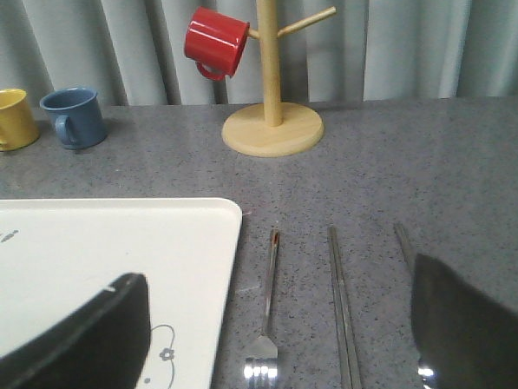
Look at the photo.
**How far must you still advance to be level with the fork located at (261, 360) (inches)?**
6 inches

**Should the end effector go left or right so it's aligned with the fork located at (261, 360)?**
left

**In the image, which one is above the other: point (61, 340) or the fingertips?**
the fingertips

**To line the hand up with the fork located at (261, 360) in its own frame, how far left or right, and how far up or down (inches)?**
1 inch to the left, 7 inches down

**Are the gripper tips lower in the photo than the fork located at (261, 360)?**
no

